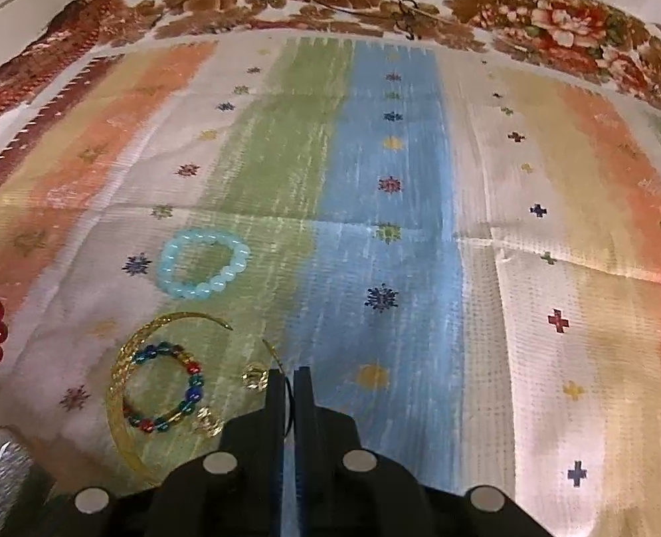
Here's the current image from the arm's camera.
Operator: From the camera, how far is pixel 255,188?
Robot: 35.3 cm
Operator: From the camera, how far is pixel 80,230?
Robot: 32.2 cm
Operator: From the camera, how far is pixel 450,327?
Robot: 26.5 cm
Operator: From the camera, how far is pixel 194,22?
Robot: 66.1 cm
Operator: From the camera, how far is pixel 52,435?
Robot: 20.5 cm
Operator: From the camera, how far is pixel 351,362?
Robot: 25.2 cm
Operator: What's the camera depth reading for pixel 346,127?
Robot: 41.2 cm
